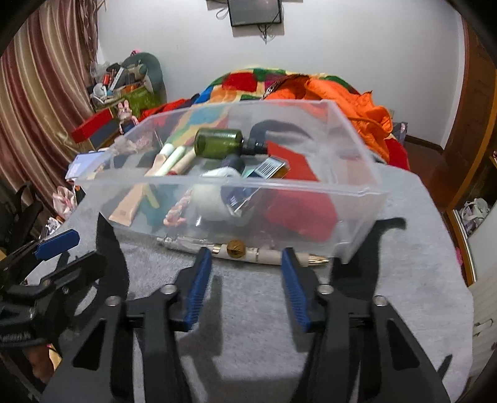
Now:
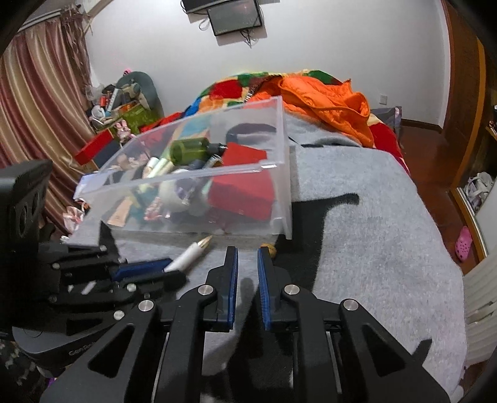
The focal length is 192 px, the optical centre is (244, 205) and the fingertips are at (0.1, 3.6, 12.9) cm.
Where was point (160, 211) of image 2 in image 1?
[182, 213]
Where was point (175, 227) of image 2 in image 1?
[205, 236]
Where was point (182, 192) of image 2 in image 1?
[233, 201]
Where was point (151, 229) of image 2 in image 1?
[168, 234]
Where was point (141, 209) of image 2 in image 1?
[159, 209]
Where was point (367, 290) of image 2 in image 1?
[412, 314]
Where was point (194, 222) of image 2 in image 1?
[233, 234]
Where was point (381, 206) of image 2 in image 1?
[422, 233]
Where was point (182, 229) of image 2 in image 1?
[213, 240]
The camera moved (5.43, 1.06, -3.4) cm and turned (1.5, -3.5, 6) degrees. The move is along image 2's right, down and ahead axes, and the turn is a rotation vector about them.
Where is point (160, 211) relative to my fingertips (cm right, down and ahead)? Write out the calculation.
Match in image 1: (182, 213)
Lens distortion: too large to triangulate
Depth by eye ≈ 16.8 cm
Right of the camera ≈ -7.9 cm
Down from the camera ≈ 0.5 cm
From the fingertips = (right, down, depth) − fingertips = (-7.9, 0.5, 16.8) − (0.1, 3.6, 12.9) = (-8.0, -3.1, 3.9) cm
Between the fingers? no
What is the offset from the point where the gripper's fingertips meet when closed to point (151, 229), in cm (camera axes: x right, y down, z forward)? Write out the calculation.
Match in image 1: (168, 234)
Lens distortion: too large to triangulate
Depth by eye ≈ 19.8 cm
Right of the camera ≈ -10.5 cm
Down from the camera ≈ 2.7 cm
From the fingertips = (right, down, depth) − fingertips = (-10.5, 2.7, 19.8) − (0.1, 3.6, 12.9) = (-10.6, -0.9, 6.9) cm
Between the fingers? no
